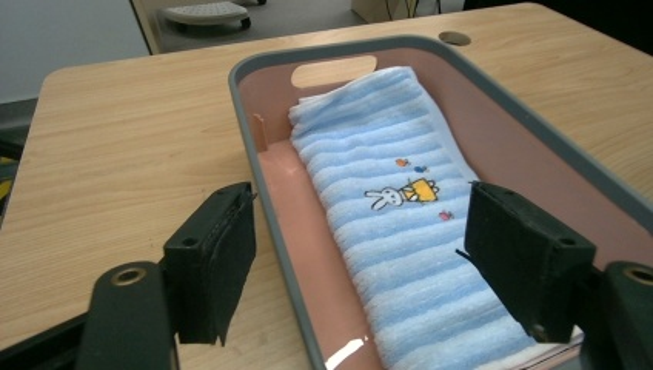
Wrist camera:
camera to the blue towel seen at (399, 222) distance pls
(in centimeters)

Depth: 24.6 cm.

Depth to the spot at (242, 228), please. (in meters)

The camera is 0.087 m from the spot at (242, 228).

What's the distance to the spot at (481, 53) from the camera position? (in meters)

0.479 m from the camera.

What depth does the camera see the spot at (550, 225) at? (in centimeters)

7.4 cm from the camera.

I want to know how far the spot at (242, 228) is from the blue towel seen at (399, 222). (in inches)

The distance is about 7.0 in.

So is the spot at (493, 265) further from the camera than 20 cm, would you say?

No

